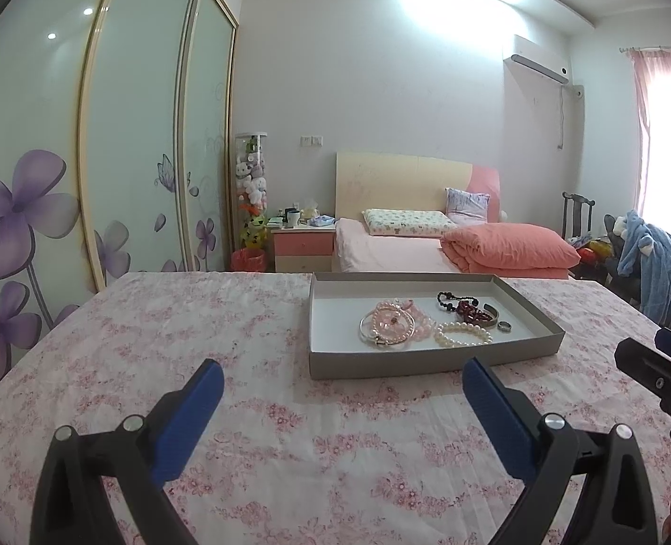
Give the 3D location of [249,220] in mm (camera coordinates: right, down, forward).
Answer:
(-672, -410, 2191)

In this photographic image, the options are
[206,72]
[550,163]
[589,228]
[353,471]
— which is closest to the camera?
[353,471]

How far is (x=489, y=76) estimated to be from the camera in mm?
1966

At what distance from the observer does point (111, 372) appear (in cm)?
25.0

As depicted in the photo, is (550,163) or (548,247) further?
(550,163)

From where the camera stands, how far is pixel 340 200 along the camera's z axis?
7.483 ft

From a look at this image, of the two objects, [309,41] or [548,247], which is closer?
[548,247]

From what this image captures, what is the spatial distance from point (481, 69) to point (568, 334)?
272.8 cm

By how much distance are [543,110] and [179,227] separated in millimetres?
3371

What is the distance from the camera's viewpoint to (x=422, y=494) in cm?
15.6

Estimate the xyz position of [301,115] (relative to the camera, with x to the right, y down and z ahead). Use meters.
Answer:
(-0.277, -1.268, 2.095)

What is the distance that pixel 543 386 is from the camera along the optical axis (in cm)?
24.6

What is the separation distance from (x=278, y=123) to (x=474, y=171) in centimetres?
171.0

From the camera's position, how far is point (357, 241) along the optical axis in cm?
183.3

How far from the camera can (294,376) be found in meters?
0.283

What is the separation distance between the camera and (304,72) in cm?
195.7

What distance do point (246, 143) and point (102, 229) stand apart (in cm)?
148.1

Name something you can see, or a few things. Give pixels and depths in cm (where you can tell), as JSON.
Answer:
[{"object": "orange quilt", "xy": [511, 249], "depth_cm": 121.5}, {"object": "white pearl bracelet", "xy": [464, 335]}, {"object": "metal bangle", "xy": [493, 313]}, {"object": "floral cloth", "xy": [251, 351], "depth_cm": 31.7}, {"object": "nightstand", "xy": [304, 247], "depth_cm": 211.3}, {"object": "grey shallow tray", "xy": [431, 367], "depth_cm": 27.9}]
